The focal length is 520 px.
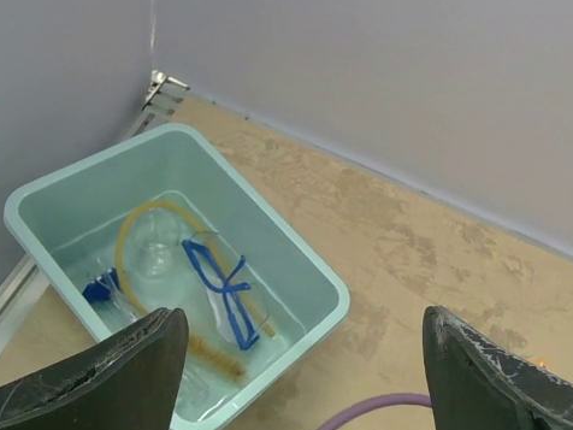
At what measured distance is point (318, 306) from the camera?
1.825ft

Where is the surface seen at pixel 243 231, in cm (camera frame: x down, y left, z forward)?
(2.0, 4.8, 60.7)

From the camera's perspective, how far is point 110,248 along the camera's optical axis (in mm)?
628

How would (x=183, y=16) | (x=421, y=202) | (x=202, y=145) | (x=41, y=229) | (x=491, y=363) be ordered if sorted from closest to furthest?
(x=491, y=363), (x=41, y=229), (x=202, y=145), (x=183, y=16), (x=421, y=202)

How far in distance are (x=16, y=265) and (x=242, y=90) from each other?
1.288 feet

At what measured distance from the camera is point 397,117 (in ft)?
2.436

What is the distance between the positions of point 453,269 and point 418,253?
0.187ft

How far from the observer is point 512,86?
0.643m

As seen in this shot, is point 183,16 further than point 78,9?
Yes

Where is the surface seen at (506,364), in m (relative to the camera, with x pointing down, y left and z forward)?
(0.029, -0.042, 0.094)

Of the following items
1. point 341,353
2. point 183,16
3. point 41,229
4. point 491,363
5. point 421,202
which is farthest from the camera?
point 421,202

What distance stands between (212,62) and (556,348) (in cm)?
65.3

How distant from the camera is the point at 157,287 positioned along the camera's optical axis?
0.629m

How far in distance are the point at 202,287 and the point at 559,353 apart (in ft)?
1.669

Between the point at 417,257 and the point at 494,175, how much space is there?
0.567 ft

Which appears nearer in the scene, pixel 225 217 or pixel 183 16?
pixel 225 217

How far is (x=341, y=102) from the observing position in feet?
2.487

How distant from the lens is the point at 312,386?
60.3 centimetres

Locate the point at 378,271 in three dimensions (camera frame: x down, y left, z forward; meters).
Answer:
(0.079, -0.130, 0.715)

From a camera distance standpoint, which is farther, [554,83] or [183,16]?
[183,16]

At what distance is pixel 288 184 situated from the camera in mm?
767

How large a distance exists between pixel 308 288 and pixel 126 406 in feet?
1.499

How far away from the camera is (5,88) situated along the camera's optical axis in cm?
51.3
